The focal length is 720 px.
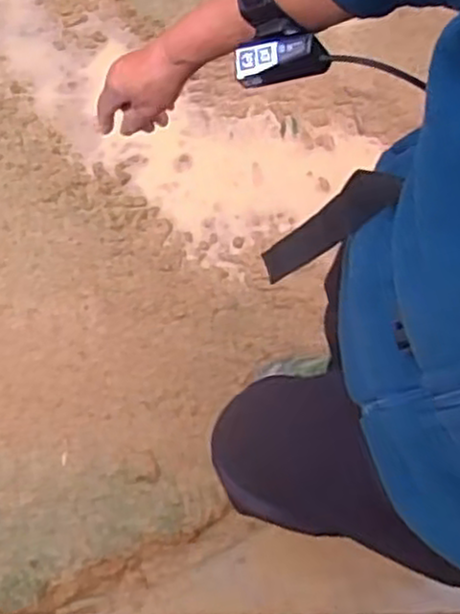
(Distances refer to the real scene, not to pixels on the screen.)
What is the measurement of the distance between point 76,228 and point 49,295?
0.447 feet

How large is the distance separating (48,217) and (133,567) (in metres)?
0.611

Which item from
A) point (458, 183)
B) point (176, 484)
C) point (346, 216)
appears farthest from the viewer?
point (176, 484)

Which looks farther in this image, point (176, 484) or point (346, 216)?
point (176, 484)

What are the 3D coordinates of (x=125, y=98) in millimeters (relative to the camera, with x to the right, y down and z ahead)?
(-97, -193, 648)

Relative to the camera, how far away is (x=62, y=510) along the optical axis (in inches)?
49.82

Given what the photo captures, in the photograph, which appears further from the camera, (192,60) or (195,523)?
(195,523)

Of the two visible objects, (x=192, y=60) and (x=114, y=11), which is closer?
(x=192, y=60)

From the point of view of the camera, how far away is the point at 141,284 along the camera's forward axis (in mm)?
1371

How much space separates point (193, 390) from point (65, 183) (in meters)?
0.458

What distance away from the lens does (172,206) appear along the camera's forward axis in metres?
1.407

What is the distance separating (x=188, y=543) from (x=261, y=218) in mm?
570

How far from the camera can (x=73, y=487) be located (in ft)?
4.178

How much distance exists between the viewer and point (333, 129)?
55.60 inches

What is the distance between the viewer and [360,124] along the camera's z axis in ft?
4.622

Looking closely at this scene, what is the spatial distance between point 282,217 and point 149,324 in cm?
32.3

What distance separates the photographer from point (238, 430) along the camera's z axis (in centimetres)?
88.8

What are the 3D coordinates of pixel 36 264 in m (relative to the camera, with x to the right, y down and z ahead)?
(-0.361, -0.080, 1.337)

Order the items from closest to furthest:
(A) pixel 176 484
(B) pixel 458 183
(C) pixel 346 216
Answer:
(B) pixel 458 183 → (C) pixel 346 216 → (A) pixel 176 484

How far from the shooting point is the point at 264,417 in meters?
0.884

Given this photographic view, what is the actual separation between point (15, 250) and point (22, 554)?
49.8cm

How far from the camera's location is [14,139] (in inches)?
54.33

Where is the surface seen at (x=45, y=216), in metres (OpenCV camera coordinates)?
(-0.356, -0.173, 1.366)
